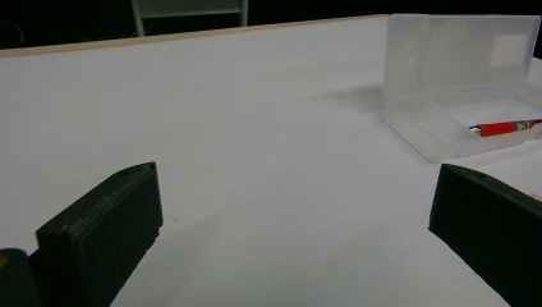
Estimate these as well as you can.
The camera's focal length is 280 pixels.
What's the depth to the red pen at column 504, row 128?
Somewhere near 258 mm.
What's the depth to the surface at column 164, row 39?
Somewhere near 384 mm.
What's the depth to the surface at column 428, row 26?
Somewhere near 253 mm.
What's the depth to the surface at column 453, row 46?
Somewhere near 272 mm.
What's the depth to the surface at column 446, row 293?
Somewhere near 145 mm.
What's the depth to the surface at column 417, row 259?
Somewhere near 160 mm.
